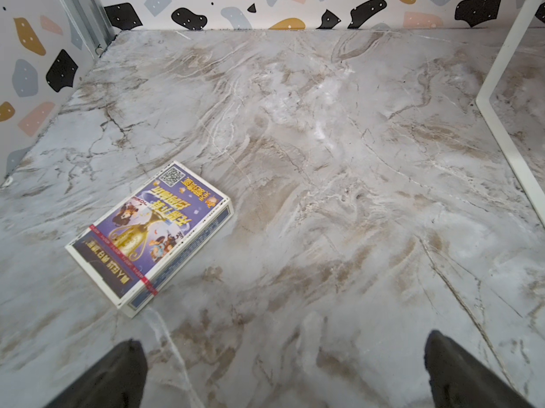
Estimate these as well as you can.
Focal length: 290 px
Not the length, the width: how wide is the small box seen at x=143, y=240?
Answer:
2.4 inches
How far back from the lens is the small box seen at x=143, y=240?
Answer:
7.2 inches
